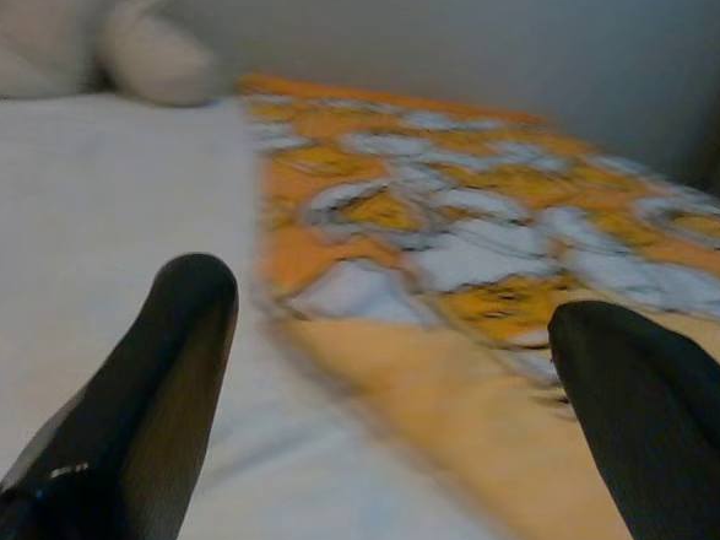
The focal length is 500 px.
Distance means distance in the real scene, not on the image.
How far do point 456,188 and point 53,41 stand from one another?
0.75 m

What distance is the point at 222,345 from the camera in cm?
9.3

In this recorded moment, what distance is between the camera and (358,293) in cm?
43.3

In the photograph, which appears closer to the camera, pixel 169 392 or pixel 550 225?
pixel 169 392

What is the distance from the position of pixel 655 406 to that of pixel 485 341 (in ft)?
1.12

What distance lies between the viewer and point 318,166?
2.412 ft

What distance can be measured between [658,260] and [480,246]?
246 millimetres

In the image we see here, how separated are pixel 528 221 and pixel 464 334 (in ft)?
1.09

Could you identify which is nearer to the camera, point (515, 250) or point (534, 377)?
point (534, 377)

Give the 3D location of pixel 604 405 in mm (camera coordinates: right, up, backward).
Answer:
(43, -24, -88)

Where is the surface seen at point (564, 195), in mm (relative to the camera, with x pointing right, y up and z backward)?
(334, 120, -818)

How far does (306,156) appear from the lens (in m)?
0.77

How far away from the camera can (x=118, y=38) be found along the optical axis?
2.949ft

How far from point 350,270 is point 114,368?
40.2cm

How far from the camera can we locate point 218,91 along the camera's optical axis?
3.294 ft

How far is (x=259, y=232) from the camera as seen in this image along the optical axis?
0.54 meters

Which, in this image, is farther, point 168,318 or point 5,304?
point 5,304

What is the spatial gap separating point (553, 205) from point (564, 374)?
719mm

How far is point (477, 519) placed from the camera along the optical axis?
279 mm

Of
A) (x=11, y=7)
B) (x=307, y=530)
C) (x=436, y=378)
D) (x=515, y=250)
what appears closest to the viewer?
(x=307, y=530)

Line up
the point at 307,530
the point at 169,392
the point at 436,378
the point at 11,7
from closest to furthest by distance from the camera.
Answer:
the point at 169,392, the point at 307,530, the point at 436,378, the point at 11,7

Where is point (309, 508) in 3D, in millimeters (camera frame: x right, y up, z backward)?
(-27, -131, -273)

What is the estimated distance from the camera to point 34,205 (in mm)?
526
